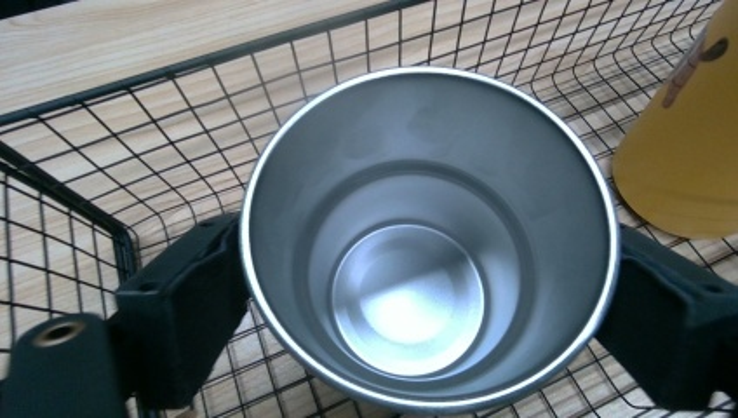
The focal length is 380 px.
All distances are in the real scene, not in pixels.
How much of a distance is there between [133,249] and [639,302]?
0.182m

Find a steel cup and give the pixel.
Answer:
(409, 262)

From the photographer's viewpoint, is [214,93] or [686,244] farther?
[214,93]

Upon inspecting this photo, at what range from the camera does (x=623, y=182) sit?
0.165m

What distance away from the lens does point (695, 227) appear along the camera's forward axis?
5.93 inches

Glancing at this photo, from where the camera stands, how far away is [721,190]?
13.0cm

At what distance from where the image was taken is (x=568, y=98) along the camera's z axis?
19.8 cm

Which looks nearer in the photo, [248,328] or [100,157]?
[248,328]

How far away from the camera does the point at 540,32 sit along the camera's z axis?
22.1cm

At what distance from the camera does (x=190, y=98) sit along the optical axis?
208mm

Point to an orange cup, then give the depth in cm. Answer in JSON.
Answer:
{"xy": [688, 148], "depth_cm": 13.1}

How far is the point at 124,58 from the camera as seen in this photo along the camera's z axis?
221 mm

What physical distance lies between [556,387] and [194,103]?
0.218 metres

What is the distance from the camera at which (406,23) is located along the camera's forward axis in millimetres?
227

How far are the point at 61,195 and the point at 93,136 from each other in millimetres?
77

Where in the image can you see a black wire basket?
(79, 148)

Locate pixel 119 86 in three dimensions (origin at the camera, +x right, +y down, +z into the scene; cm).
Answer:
(-7.3, -3.6, 10.9)

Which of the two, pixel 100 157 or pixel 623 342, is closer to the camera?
pixel 623 342

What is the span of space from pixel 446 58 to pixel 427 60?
0.041 feet

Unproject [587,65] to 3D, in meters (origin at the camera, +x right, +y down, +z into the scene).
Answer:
(0.122, -0.080, 0.209)
